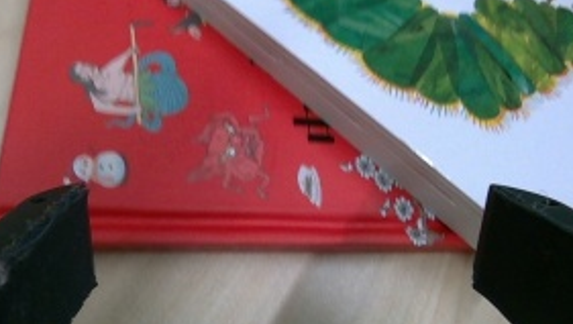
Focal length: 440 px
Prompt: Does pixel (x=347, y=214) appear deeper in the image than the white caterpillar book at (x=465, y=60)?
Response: no

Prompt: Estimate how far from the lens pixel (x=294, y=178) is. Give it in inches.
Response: ~5.2 inches

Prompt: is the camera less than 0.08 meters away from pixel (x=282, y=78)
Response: no

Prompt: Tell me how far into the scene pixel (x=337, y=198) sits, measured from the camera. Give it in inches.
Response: ~5.3 inches

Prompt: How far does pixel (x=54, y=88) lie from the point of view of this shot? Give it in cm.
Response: ~11.9 centimeters

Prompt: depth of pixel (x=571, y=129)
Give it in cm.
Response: ~15.7 centimeters

